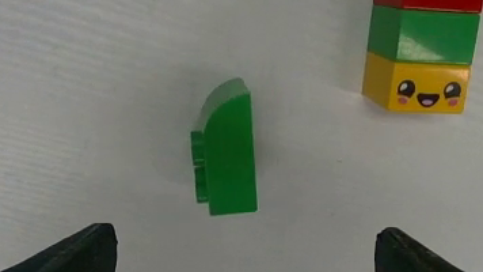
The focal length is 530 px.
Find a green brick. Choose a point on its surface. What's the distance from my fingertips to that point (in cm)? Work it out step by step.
Where the fingertips would meet: pixel (240, 237), depth ≈ 14.9 cm
Green brick: pixel (227, 153), depth ≈ 19.7 cm
Ahead = object depth − fingertip depth = 19.7 − 14.9 = 4.8 cm
Right of the fingertips ≈ -0.7 cm
Down from the fingertips ≈ -2.6 cm
Distance = √(ahead² + right² + down²) = √(4.8² + (-0.7)² + (-2.6)²) = 5.5 cm
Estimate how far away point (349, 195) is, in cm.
24.7
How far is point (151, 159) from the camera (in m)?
0.23
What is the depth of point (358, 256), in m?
0.26
